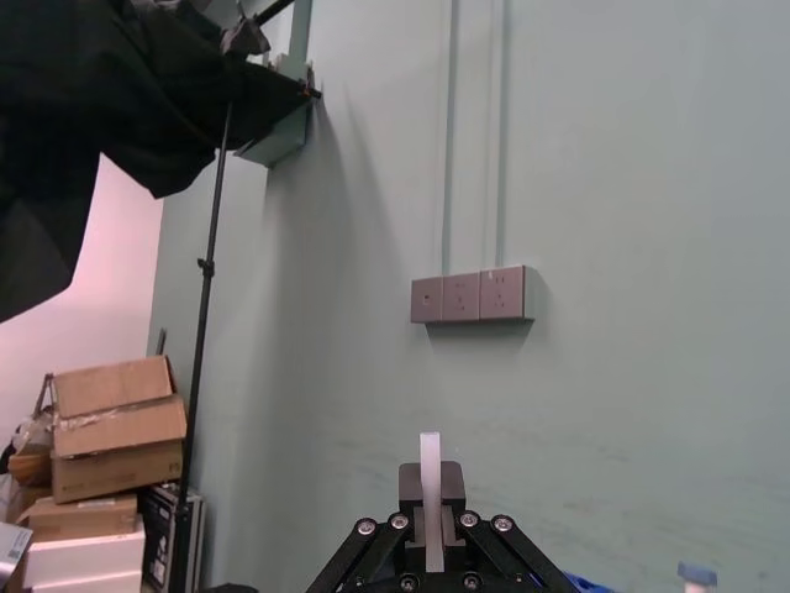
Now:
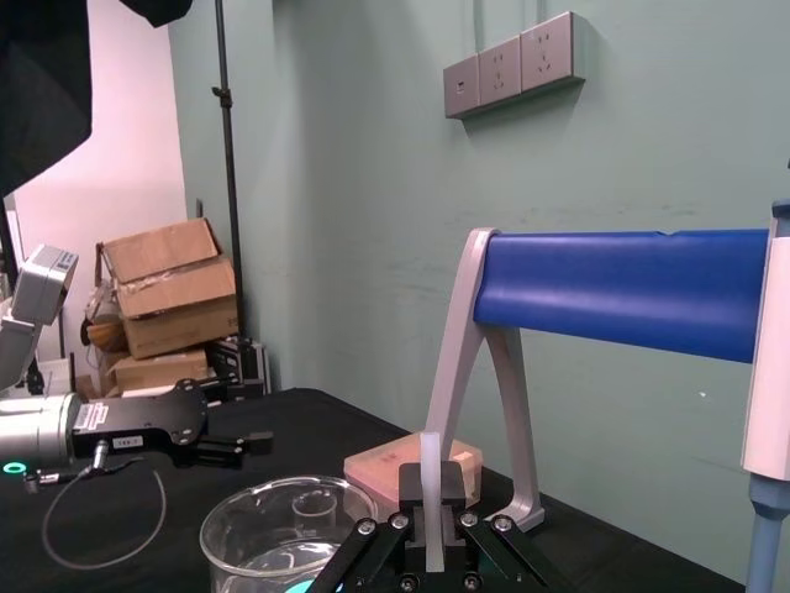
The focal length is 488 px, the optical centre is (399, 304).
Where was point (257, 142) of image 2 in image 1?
[231, 292]
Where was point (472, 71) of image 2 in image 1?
[437, 289]
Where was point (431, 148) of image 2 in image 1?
[395, 342]
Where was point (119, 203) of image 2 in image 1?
[79, 324]
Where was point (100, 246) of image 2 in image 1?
[49, 377]
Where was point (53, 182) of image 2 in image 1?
hidden
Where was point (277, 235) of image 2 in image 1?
[236, 384]
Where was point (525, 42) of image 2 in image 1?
[484, 278]
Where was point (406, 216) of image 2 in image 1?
[366, 399]
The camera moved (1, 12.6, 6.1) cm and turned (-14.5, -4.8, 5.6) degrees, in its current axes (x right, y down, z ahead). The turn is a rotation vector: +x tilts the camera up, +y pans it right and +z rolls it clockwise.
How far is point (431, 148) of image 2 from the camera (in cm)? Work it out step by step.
Match in image 1: (395, 342)
Lens distortion: small
Corrected for the turn = (395, 342) rotated by (14.5, 4.8, -5.6) degrees = (434, 216)
Parallax in y = 216 - 148 = 68 px
Pixels from centre = 216 - 304 = -88 px
Depth = (focal length × move down - pixels from centre × move ahead) / parallax = (488 × 12.6 - (-88) × 6.1) / 68 = (6148.8 - (-536.8)) / 68 = 6685.6 / 68 = 98.3 cm
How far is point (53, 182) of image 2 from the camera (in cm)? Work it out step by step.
Match in image 1: hidden, so can't triangulate
Estimated depth ≈ 220.7 cm
